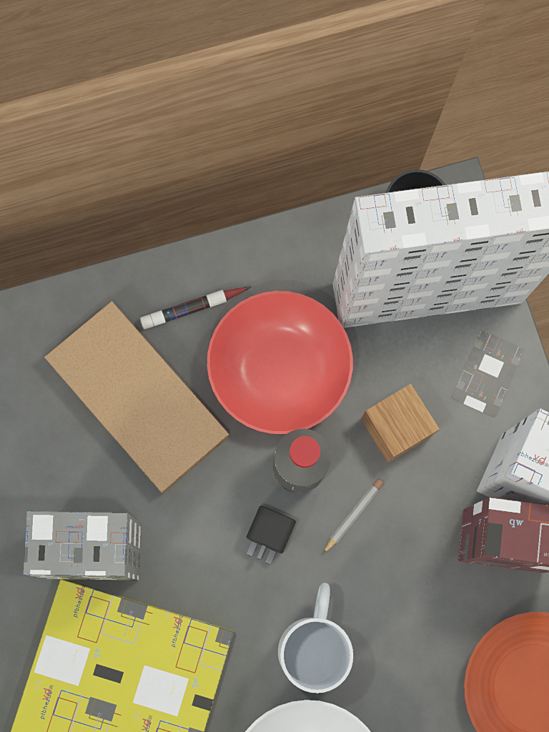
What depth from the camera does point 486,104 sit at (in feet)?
6.93

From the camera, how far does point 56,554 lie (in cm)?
118.8

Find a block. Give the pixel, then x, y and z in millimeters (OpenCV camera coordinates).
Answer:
(399, 423), at (133, 61, 1326)

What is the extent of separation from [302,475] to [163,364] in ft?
0.71

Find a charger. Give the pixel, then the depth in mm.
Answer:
[269, 532], 1324 mm

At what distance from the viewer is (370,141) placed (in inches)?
63.60

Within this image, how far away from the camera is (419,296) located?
130.3cm

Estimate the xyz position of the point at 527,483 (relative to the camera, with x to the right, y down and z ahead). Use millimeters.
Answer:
(244, 113, 1200)

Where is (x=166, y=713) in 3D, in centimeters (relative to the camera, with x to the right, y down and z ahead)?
(-11.0, 35.2, 126.1)

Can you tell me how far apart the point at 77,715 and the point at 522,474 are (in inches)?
19.95

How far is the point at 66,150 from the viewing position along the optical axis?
4.436 feet

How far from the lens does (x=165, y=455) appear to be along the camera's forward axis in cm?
134.6

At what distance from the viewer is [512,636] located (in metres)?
1.33

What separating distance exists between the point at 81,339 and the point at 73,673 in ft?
1.17

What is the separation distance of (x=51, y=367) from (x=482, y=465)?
49.0cm

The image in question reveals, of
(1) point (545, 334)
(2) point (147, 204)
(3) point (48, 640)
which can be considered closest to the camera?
(3) point (48, 640)

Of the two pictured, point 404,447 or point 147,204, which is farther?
point 147,204

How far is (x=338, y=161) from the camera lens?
165.2 centimetres
